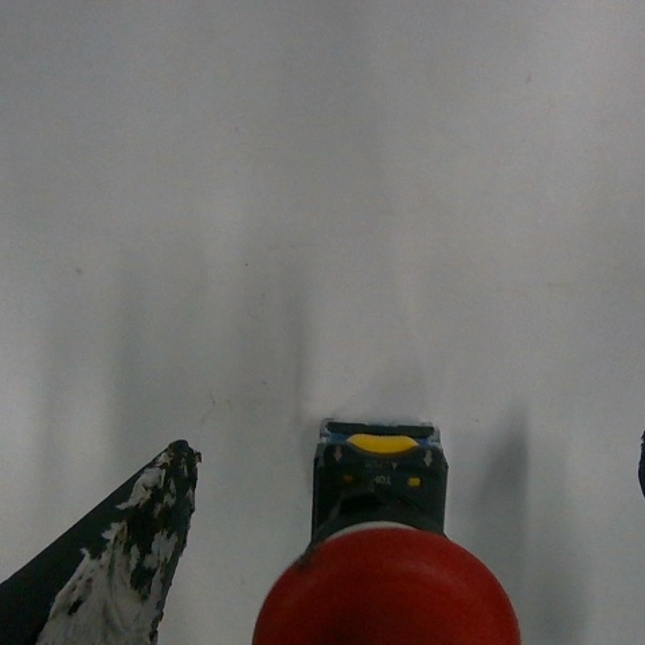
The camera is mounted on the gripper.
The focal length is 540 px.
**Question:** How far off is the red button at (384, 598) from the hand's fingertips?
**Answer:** 3.3 cm

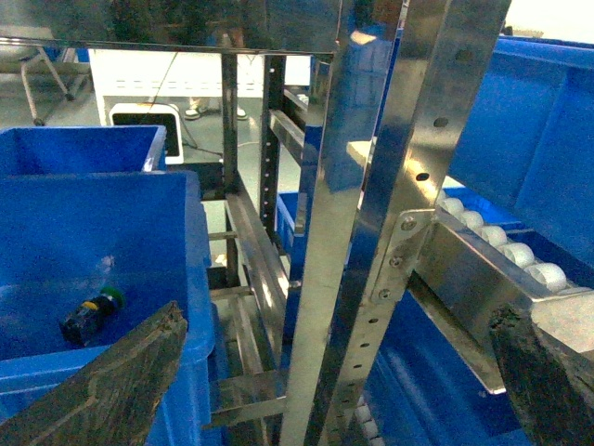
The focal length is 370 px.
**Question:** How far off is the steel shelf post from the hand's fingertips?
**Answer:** 27.7 cm

